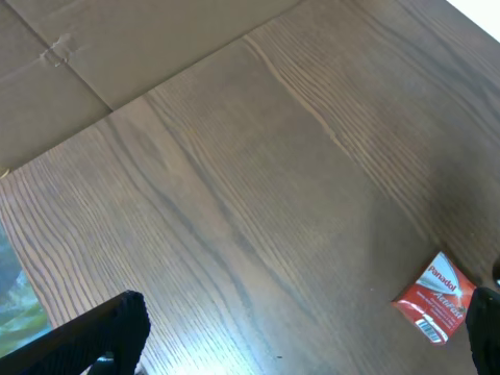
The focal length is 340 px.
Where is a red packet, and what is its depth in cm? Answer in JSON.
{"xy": [434, 302], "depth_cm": 39.7}
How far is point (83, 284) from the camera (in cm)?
44.0
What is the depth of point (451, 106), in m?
0.54
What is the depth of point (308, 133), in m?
0.52
